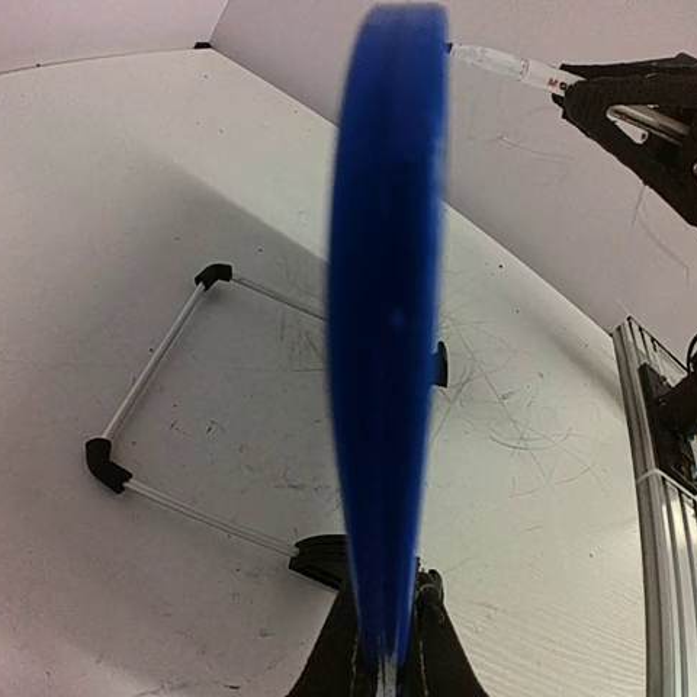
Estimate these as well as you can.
fingertips to the white marker at (527, 71) (inches):
6.6
